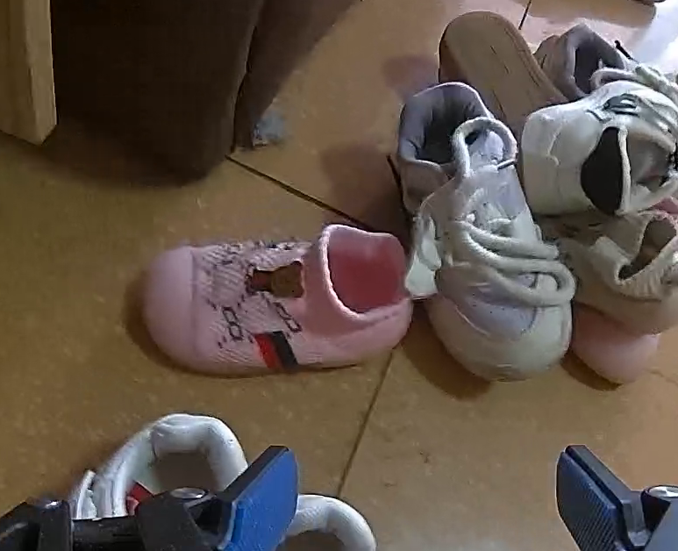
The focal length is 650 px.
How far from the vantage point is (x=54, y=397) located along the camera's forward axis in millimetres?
294

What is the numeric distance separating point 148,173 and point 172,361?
0.383ft

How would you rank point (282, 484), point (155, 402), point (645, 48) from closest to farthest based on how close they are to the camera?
point (282, 484)
point (155, 402)
point (645, 48)

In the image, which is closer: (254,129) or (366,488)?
(366,488)

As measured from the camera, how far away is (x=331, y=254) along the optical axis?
1.017ft

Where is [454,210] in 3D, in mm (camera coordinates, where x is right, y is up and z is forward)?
(55, 32, 313)

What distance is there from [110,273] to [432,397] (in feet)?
0.600

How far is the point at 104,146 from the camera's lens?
1.223 ft

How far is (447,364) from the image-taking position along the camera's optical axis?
355 mm

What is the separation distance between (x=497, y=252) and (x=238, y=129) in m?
0.165

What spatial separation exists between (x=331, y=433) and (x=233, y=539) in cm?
23.0

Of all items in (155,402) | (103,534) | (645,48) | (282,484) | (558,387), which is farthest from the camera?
(645,48)

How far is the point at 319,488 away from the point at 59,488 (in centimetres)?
12.5

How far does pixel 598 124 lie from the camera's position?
1.118 ft

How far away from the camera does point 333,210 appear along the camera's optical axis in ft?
1.284

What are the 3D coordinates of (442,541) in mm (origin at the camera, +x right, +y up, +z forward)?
(49, -131, 304)

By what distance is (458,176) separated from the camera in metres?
0.315

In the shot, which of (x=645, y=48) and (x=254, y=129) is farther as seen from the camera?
(x=645, y=48)

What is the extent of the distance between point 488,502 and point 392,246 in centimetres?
14.0

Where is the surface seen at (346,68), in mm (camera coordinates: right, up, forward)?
(2, 148, 458)

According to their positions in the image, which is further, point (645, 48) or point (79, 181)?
point (645, 48)

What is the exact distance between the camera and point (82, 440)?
28.7 centimetres

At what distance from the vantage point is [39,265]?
325mm
